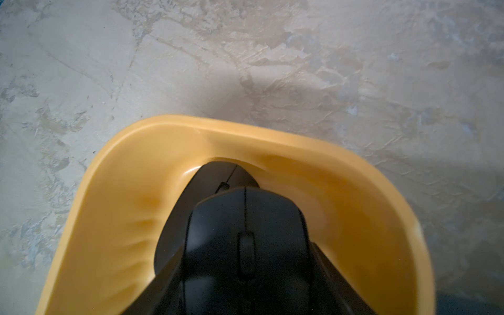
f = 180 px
To center on the yellow bin at (123, 190), the arm must translate left.
